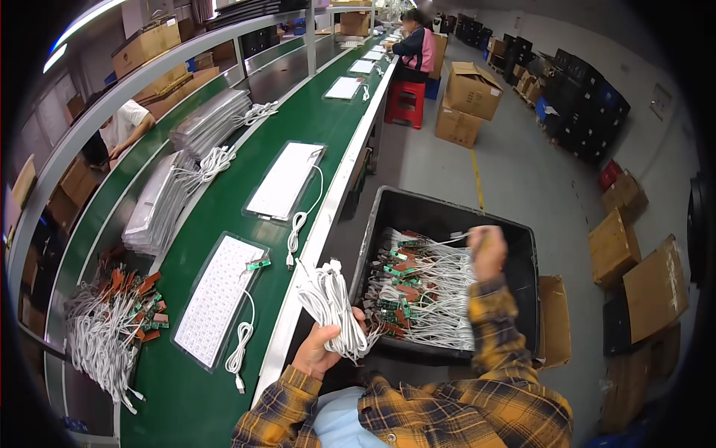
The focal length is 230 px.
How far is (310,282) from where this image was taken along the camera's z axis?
0.319 metres

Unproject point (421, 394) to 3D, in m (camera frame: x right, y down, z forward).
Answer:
(0.090, 0.229, 0.252)

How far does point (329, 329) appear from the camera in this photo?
0.290m

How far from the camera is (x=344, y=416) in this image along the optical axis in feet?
0.895

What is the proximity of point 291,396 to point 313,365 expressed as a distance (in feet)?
0.213

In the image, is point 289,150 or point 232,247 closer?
point 232,247

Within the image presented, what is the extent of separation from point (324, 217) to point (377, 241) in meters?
0.252

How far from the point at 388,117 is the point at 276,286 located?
7.089 ft

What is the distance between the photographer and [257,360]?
386mm

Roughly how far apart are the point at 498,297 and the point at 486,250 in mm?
90

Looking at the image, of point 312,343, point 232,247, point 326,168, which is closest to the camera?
point 312,343

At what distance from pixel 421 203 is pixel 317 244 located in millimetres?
456

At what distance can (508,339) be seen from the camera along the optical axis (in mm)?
314

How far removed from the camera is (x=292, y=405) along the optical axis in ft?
0.874

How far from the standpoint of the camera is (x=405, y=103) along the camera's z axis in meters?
2.026

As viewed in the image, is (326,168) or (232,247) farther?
(326,168)

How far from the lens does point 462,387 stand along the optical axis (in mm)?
260

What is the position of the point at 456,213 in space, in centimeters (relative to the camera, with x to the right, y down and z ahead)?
(38.8, -6.8, 83.8)

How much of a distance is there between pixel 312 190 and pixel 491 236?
18.18 inches

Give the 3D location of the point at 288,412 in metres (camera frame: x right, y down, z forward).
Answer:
(-0.105, 0.282, 0.262)

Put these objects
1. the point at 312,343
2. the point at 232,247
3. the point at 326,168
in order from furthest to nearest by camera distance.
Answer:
the point at 326,168 > the point at 232,247 > the point at 312,343

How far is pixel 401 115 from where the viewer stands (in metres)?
2.131
